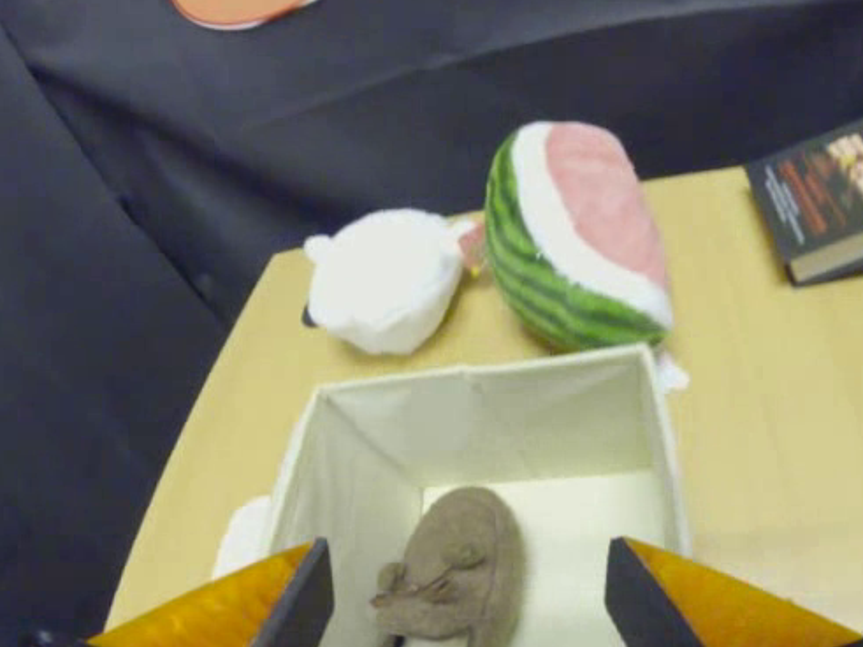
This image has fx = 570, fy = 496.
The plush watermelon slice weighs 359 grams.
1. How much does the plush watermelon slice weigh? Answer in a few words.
359 grams
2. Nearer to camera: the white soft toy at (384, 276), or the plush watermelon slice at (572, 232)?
The plush watermelon slice
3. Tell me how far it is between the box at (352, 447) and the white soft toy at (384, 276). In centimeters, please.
Approximately 22.0 cm
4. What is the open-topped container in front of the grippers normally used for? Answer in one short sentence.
It is used for storing and holding things.
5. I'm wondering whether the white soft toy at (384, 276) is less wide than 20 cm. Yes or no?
Yes
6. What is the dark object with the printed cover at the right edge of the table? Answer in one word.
Book
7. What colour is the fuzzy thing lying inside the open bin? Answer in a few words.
Greyish brown
